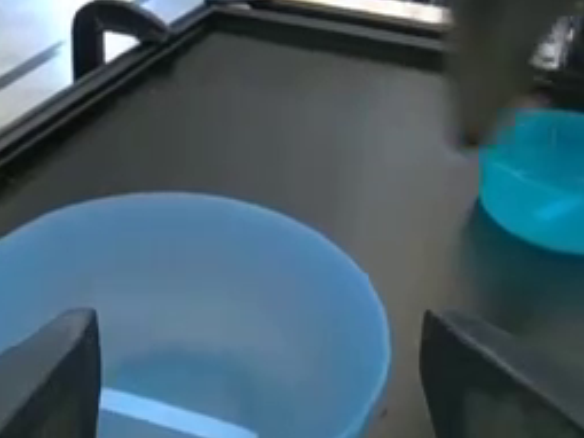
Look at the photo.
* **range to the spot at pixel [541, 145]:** 51.4 cm
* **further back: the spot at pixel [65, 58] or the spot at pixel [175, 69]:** the spot at pixel [65, 58]
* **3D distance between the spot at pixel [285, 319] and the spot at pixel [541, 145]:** 25.6 cm
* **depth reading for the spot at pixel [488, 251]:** 45.3 cm
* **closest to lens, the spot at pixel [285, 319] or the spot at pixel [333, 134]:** the spot at pixel [285, 319]
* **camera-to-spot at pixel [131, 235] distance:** 34.5 cm
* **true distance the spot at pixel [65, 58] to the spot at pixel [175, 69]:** 205.6 cm
